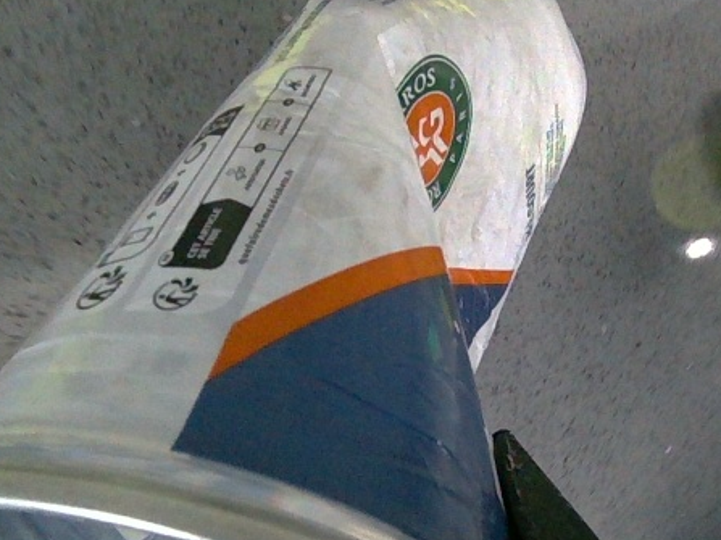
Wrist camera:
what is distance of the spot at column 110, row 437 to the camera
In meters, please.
0.065m
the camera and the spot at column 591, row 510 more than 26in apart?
No
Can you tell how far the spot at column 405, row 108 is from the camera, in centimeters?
13.5cm
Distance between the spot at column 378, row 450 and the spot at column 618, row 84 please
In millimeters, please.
365mm
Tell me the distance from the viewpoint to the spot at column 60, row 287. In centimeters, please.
22.2cm
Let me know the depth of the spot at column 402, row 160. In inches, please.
4.5in
